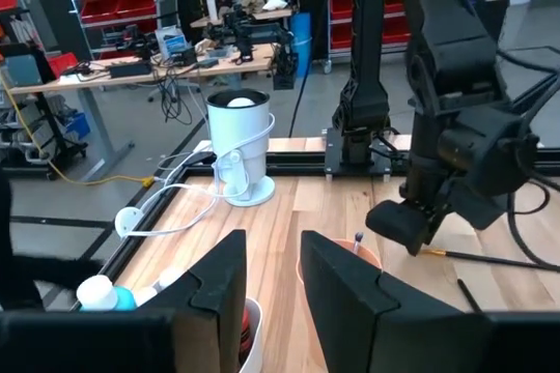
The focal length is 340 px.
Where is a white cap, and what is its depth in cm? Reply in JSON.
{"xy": [94, 293], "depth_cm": 27.4}
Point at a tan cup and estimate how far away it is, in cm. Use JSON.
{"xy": [314, 357], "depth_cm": 36.8}
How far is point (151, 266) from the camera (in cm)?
52.4
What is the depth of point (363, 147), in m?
0.64
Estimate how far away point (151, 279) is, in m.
0.50
